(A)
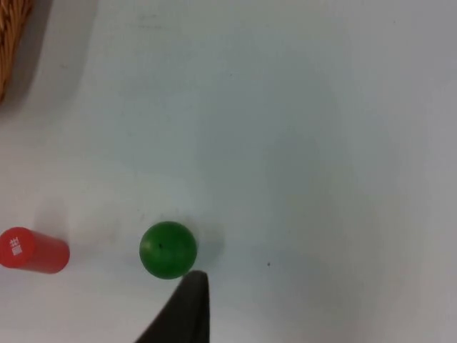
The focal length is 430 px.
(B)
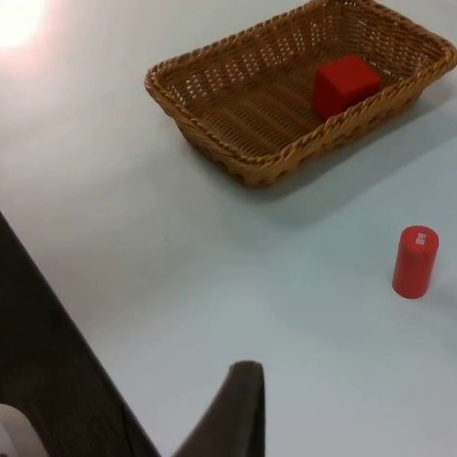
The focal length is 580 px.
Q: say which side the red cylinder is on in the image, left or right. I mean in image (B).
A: Right.
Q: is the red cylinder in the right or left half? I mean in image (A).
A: Left.
